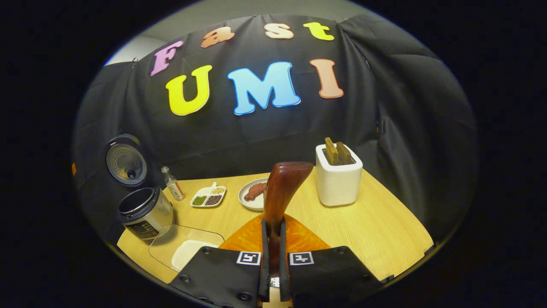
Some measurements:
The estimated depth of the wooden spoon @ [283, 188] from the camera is 9.5 cm.
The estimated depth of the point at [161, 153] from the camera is 69.9 cm.
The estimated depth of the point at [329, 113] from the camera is 74.4 cm.
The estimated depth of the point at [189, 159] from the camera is 75.3 cm.
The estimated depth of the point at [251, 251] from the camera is 7.1 cm.
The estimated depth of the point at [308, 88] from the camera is 68.3 cm.
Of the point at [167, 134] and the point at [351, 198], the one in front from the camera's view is the point at [351, 198].
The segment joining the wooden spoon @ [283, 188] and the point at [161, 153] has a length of 99.7 cm.
